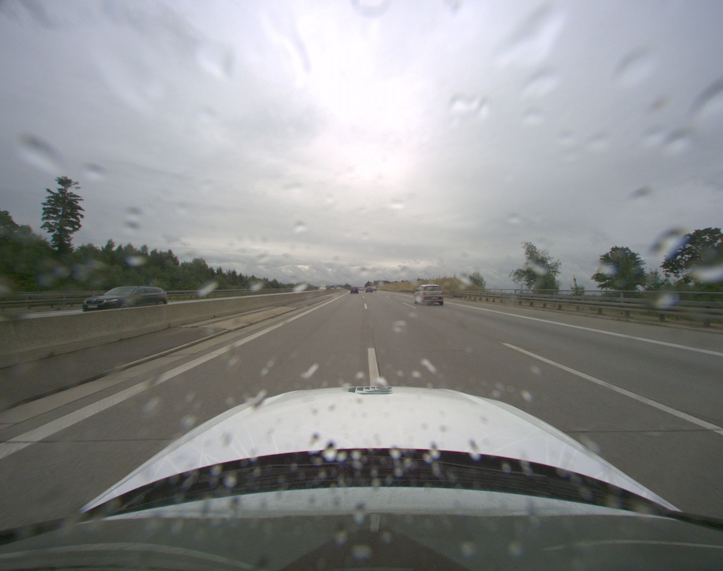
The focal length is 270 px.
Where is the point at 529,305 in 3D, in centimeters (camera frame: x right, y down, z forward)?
(1115, 148, 1849)

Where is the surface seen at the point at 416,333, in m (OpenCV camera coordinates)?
(1.60, 1.58, 8.76)

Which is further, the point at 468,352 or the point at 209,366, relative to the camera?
the point at 468,352

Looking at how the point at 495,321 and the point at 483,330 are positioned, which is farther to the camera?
the point at 495,321

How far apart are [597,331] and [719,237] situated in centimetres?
11143

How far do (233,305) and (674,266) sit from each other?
11680 centimetres

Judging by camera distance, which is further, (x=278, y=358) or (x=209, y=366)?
(x=278, y=358)

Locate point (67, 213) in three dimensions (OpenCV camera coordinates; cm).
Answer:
(-5880, -1370, 5316)

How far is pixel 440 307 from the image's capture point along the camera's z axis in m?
18.9

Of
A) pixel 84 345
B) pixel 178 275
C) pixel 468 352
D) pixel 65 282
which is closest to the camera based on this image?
pixel 468 352

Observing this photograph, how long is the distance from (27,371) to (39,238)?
231ft

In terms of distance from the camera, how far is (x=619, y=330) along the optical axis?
8.84 meters

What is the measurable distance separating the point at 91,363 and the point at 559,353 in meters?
9.98

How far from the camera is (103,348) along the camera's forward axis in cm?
681

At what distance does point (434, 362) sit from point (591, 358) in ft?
10.6

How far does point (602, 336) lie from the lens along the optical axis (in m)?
7.92

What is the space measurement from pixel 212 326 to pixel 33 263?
64255mm

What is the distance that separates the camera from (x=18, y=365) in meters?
5.38

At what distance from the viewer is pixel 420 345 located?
694cm

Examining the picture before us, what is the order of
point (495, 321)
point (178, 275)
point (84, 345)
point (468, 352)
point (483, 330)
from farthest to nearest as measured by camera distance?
point (178, 275), point (495, 321), point (483, 330), point (84, 345), point (468, 352)

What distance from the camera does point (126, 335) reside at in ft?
25.8

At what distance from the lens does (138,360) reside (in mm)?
5908

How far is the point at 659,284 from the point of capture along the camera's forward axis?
38.0 metres
